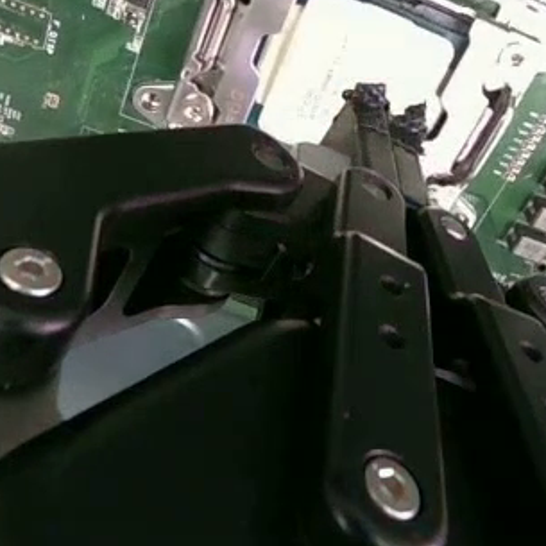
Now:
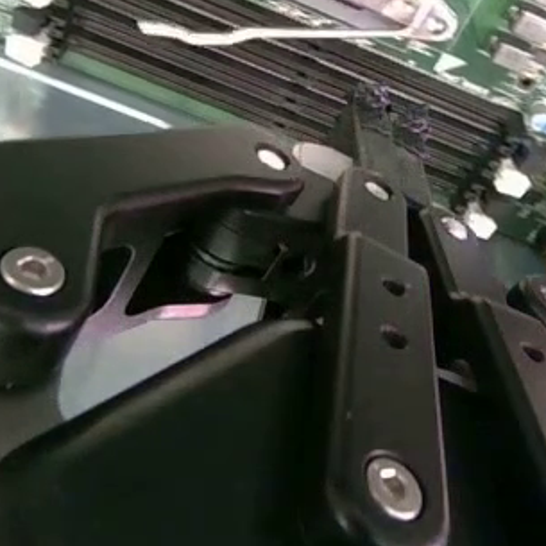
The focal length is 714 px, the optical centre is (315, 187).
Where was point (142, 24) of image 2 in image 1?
hidden
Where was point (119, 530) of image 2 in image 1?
on the gripper
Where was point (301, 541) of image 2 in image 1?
on the gripper
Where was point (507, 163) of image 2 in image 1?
hidden
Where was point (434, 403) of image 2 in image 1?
on the gripper
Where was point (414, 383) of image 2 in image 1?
on the gripper
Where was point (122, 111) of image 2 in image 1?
hidden
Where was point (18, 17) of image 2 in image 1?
hidden
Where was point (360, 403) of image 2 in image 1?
on the gripper
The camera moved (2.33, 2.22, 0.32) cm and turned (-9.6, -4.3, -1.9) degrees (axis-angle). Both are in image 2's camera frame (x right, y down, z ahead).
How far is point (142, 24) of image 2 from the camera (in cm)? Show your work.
In image 1: hidden, so can't triangulate
Depth by eye ~ 20.8 cm
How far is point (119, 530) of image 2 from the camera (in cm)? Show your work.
In image 1: it moves with the camera, so can't triangulate
Depth by eye ~ 5.6 cm
